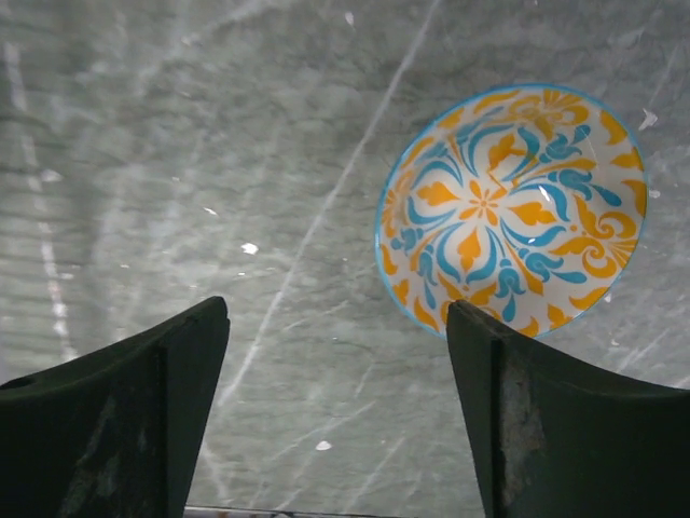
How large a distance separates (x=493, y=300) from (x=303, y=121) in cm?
13.6

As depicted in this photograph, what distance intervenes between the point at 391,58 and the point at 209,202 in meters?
0.123

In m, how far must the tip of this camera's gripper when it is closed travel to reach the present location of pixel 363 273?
0.106

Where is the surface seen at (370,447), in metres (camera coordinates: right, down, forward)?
(0.013, 0.141, 0.311)

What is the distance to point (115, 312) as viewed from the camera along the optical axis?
0.261 metres

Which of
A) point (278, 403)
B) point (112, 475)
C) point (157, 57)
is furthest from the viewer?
point (278, 403)

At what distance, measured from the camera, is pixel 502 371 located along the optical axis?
9.8 cm

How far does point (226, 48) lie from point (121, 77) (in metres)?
0.055

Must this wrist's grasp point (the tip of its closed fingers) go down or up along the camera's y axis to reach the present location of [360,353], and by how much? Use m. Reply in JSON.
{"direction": "down", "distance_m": 0.047}

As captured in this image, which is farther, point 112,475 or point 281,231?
point 281,231

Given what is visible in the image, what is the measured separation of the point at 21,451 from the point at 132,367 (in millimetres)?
29

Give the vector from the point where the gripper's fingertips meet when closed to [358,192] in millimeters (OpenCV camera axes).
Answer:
(6, -52, 86)

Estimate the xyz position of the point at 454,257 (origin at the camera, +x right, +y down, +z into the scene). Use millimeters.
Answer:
(54, 1, 225)

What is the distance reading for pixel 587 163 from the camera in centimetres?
18.8

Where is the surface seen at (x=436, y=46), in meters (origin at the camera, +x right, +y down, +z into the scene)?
(0.041, -0.103, 0.208)

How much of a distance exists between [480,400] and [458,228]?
12.6cm

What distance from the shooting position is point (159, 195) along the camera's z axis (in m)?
0.233

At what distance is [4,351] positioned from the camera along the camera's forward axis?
27.0 centimetres

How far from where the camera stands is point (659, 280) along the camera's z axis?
0.263 m

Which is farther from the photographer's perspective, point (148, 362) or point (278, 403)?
point (278, 403)

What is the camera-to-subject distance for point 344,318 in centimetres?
26.7

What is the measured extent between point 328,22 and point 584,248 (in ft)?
0.540

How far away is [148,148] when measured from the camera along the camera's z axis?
223 mm

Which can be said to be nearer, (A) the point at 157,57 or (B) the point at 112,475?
(B) the point at 112,475

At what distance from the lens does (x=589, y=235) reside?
201mm

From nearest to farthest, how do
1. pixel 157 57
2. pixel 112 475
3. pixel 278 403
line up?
1. pixel 112 475
2. pixel 157 57
3. pixel 278 403

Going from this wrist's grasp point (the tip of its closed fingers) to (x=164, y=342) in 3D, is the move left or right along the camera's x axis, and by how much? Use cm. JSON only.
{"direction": "left", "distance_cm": 4.1}
